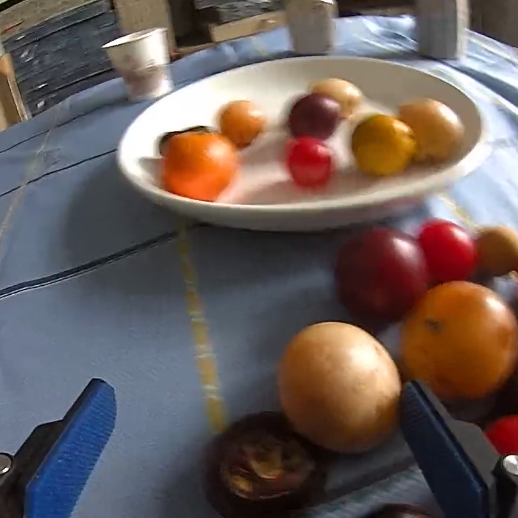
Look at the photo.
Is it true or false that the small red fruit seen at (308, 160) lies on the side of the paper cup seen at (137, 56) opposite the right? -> false
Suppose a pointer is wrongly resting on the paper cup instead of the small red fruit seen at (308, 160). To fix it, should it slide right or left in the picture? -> right
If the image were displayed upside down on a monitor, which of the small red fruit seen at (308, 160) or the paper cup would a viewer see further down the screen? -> the paper cup
